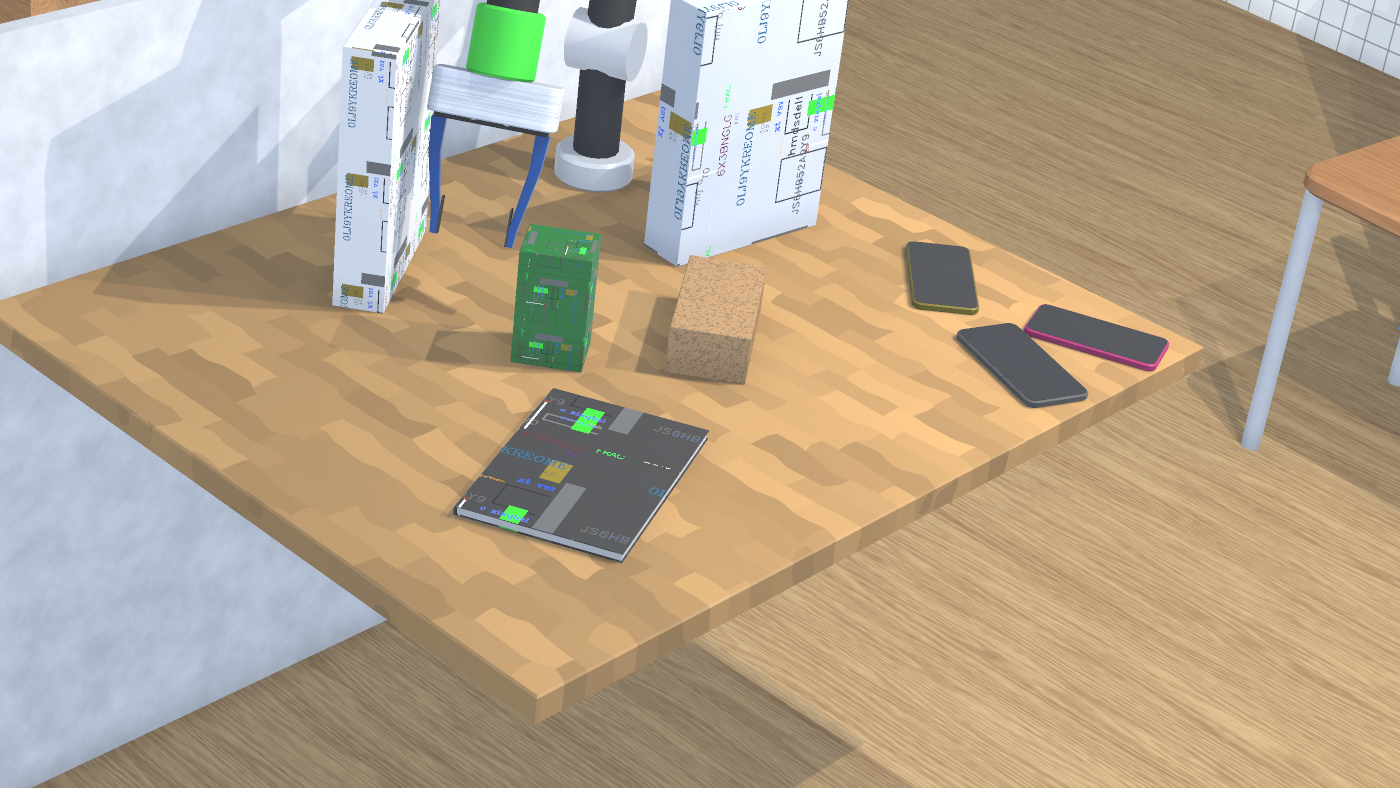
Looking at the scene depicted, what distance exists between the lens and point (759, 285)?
257.1 cm

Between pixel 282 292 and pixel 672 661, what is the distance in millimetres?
854

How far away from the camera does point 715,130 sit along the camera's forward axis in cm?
264.3

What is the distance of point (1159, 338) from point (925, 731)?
2.244ft

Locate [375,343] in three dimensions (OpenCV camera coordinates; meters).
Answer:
(-0.323, -0.050, 2.489)

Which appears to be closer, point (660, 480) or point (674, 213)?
point (660, 480)

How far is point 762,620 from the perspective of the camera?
327.3cm

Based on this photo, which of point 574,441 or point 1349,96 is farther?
point 1349,96

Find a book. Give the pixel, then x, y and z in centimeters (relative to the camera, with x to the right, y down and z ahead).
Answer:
(583, 475), at (-10.7, 7.5, 230.2)

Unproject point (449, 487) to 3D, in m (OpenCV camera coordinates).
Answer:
(-0.228, 0.085, 2.279)

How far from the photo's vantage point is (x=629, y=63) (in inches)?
108.97

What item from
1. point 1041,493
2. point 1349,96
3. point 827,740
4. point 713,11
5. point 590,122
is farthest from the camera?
point 1349,96

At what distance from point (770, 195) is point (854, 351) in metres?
0.256

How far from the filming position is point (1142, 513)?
11.829 feet

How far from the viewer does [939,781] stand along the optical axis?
302.4cm

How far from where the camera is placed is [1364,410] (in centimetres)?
394.4

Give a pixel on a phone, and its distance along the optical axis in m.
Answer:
[1022, 365], 2.579 m

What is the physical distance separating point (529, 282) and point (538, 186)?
416mm

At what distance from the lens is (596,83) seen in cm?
278.8
